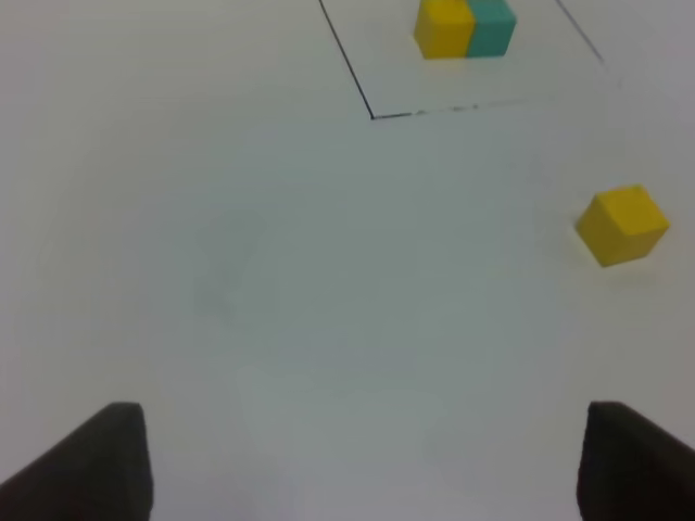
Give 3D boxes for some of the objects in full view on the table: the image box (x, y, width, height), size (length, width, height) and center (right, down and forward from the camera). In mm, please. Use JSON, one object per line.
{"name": "yellow cube", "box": [577, 186, 93, 80], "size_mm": [40, 37, 39], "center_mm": [188, -20, 458]}

